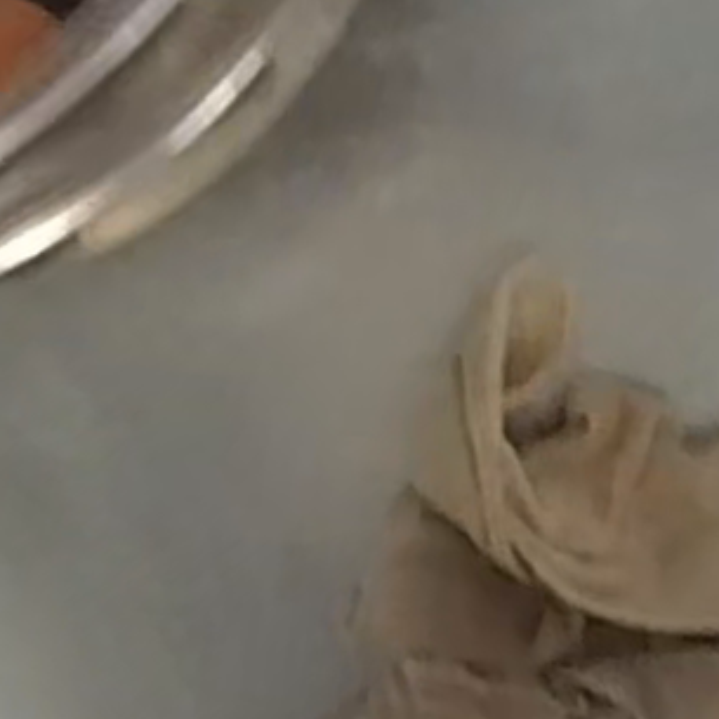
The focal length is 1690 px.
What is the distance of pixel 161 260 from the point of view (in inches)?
22.25

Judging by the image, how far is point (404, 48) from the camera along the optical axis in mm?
560

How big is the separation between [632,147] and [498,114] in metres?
0.046

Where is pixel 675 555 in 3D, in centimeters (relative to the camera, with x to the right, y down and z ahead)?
(9.8, 6.1, 52.0)

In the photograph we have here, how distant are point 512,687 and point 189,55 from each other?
24.2 cm

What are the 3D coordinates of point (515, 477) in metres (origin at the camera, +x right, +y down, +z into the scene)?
(0.046, 0.035, 0.499)

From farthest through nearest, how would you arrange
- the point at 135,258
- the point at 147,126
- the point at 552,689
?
the point at 135,258 > the point at 552,689 > the point at 147,126

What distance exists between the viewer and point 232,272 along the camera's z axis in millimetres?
566

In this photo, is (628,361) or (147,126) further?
(628,361)

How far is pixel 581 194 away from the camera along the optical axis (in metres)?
0.559

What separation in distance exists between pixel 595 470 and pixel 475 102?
13.1 cm

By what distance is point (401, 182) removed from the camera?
565mm

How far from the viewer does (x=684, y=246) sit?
0.555 metres

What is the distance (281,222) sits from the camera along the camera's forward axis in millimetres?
565

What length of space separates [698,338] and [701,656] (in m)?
0.106

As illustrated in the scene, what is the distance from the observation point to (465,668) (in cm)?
51.2

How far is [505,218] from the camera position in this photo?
0.564 m

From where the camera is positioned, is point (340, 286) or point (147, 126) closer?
point (147, 126)

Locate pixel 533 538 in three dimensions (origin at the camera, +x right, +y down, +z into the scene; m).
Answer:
(0.051, 0.053, 0.496)

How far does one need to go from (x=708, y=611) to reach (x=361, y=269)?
161 millimetres

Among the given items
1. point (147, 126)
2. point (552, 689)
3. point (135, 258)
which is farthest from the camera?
point (135, 258)

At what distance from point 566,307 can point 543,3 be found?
10.1 centimetres

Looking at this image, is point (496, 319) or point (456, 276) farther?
point (456, 276)
